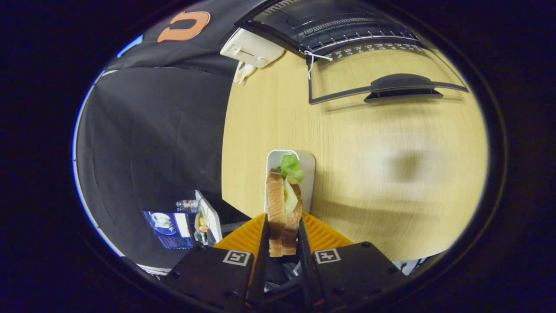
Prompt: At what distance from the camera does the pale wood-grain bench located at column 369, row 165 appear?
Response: 0.162 meters.

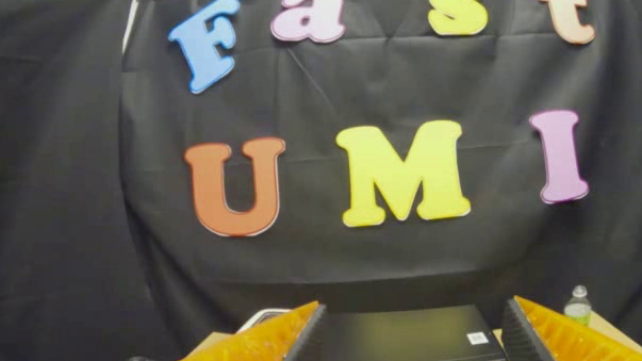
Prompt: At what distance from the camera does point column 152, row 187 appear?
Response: 0.963 meters.

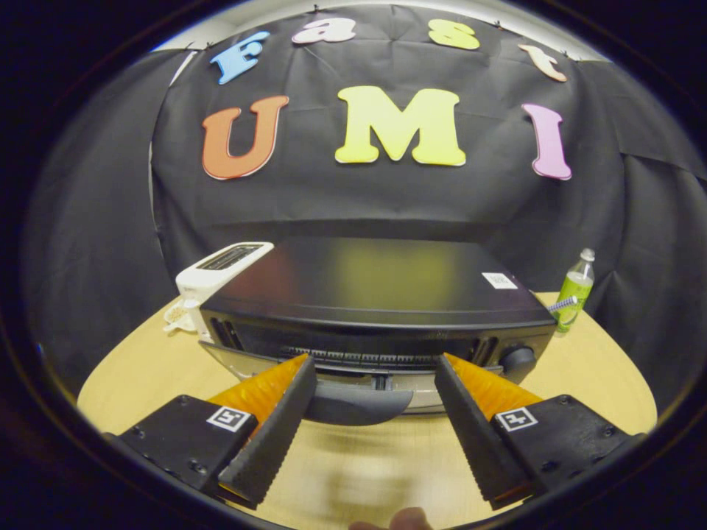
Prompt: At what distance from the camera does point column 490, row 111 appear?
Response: 0.453 meters.

